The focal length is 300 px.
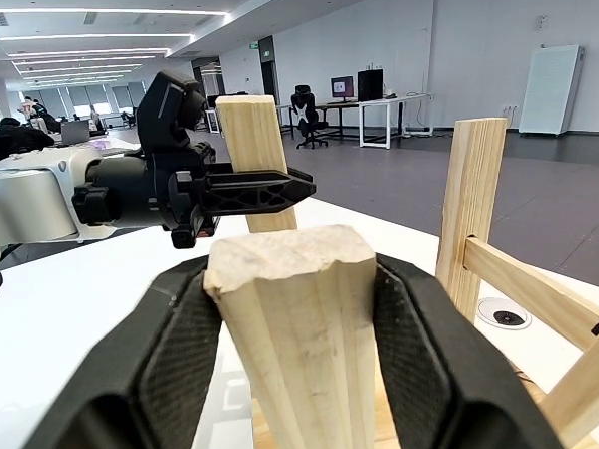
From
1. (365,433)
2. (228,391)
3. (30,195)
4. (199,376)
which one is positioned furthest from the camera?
(228,391)

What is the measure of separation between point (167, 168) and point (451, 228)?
20.5cm

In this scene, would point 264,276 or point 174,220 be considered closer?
point 264,276

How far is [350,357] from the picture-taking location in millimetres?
96

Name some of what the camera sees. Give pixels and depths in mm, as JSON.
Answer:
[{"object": "small round disc", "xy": [500, 311], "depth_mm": 364}]

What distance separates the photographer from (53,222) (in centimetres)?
19.7

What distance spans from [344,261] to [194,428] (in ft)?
0.180

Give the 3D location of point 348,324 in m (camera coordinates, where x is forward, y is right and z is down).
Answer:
(0.090, 0.015, 0.030)

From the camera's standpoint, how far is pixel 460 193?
21.7cm

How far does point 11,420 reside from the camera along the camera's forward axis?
0.291 metres

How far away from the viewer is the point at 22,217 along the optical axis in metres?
0.192

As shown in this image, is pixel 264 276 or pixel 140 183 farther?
pixel 140 183

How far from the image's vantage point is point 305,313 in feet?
0.282

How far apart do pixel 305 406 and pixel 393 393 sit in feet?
0.136

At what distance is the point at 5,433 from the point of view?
0.278m

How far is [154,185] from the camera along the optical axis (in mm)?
197

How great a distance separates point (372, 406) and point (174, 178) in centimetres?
16.5

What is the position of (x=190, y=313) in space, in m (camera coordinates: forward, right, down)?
(0.072, -0.026, 0.021)
